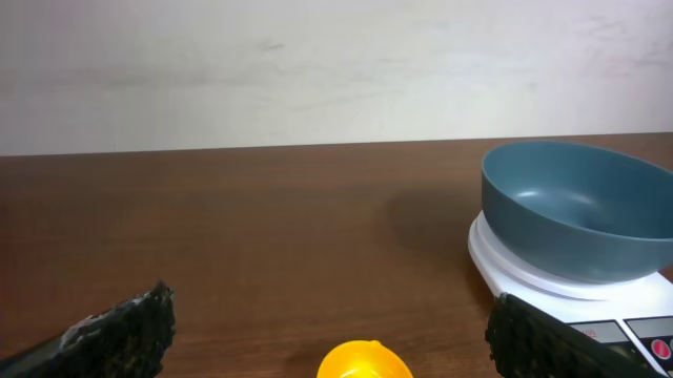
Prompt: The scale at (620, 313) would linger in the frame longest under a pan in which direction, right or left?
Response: right

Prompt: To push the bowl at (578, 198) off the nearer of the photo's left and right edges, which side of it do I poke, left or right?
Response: left

